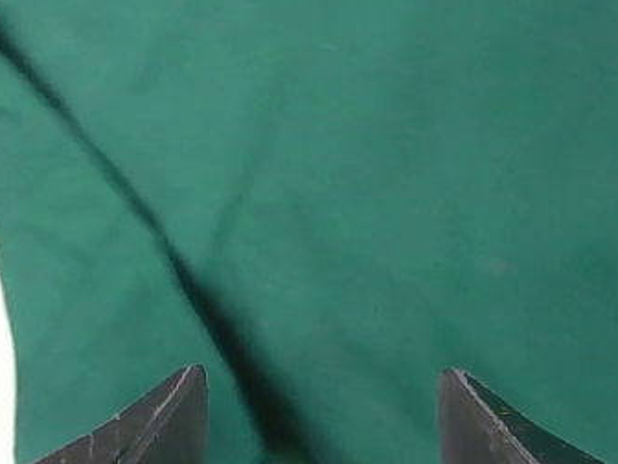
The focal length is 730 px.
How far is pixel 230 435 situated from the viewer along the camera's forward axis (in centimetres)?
30.8

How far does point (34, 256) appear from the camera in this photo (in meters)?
0.47

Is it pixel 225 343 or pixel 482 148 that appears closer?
pixel 482 148

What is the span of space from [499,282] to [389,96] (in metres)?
0.08

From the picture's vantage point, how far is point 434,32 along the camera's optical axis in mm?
244

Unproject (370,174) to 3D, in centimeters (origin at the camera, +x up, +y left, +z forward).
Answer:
(2.1, -2.3, 27.4)

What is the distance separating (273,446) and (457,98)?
0.572 feet

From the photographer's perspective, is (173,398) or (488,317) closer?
(173,398)

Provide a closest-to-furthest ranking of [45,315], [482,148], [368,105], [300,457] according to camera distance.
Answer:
[482,148] < [368,105] < [300,457] < [45,315]

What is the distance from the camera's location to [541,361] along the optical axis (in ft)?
0.78

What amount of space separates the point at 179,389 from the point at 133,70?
264 millimetres

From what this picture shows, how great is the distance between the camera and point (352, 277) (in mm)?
289

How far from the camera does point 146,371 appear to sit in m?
0.40

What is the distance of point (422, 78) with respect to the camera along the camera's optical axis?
25.1 cm

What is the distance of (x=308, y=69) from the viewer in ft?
0.94

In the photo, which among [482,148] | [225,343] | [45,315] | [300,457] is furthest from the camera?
[45,315]

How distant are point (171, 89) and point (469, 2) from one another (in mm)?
159

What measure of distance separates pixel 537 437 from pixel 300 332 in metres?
0.22

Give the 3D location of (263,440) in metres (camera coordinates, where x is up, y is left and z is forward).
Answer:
(-0.092, 0.020, 0.313)

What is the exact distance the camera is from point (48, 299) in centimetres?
46.8

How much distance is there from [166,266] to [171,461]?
0.26 m

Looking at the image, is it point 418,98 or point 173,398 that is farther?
point 418,98

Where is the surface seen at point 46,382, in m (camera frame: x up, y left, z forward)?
(-0.103, 0.180, 0.494)
